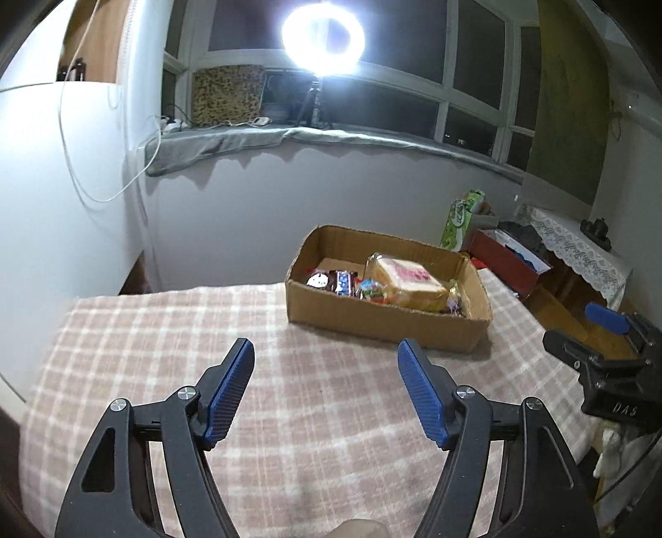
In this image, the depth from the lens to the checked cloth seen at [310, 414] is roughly 9 inches.
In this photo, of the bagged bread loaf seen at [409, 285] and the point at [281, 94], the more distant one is the point at [281, 94].
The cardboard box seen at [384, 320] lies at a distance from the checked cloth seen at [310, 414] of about 5 inches.
